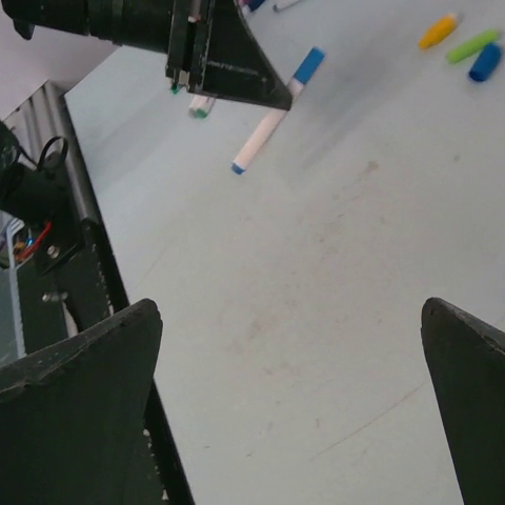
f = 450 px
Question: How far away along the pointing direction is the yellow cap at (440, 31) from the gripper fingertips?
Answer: The yellow cap at (440, 31) is 34.1 cm ahead.

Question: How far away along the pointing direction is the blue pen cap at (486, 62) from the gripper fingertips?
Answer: The blue pen cap at (486, 62) is 28.4 cm ahead.

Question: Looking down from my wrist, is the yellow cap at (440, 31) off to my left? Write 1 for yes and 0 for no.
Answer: 0

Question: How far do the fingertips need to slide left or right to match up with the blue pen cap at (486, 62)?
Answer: For the blue pen cap at (486, 62): 16.6 cm right.

